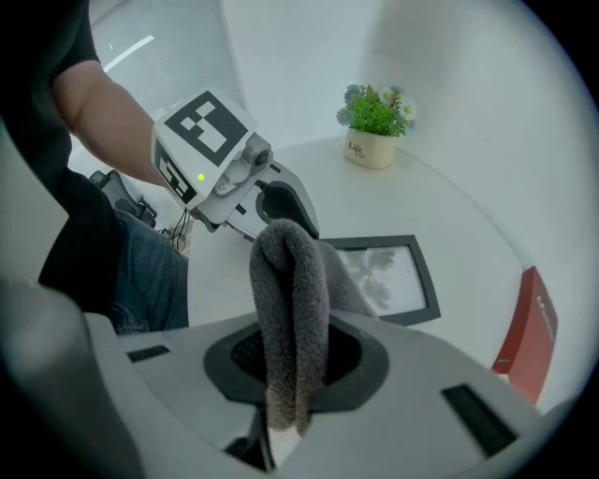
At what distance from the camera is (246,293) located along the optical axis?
0.547 feet

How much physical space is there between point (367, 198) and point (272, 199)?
166 mm

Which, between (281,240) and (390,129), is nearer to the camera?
(281,240)

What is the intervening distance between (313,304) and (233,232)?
207mm

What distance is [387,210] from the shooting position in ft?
0.71

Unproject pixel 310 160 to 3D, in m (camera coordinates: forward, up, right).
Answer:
(0.338, 0.198, 0.026)

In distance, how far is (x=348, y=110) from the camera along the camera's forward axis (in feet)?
0.69

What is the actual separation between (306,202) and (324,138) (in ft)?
1.29

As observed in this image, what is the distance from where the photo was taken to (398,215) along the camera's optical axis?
0.677ft

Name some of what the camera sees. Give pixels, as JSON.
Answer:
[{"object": "folded grey cloth", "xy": [291, 290]}]

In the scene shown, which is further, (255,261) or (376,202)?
(376,202)

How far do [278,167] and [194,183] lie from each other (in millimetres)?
109

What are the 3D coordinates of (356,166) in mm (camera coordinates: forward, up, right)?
(303, 169, 133)

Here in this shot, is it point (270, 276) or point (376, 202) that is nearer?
point (270, 276)

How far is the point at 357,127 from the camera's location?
0.25 meters

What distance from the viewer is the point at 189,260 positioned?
203mm

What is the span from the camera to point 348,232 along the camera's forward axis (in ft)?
0.66

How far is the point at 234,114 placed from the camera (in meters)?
0.10
